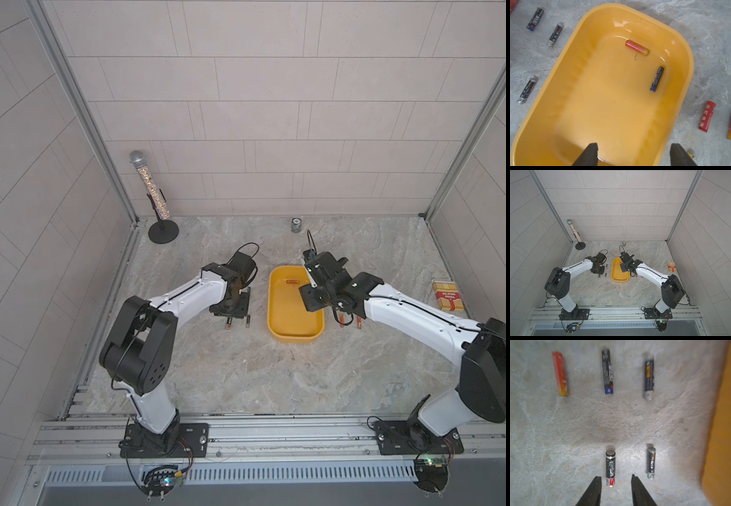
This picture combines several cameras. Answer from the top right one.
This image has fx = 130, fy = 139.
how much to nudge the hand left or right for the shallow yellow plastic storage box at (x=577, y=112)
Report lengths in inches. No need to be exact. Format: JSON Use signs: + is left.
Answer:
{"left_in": 4}
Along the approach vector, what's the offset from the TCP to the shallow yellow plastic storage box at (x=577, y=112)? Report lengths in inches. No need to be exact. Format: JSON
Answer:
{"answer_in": 4}
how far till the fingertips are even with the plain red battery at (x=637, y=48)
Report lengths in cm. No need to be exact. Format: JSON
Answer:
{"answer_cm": 17}
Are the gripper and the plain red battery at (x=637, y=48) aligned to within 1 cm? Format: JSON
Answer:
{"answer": false}
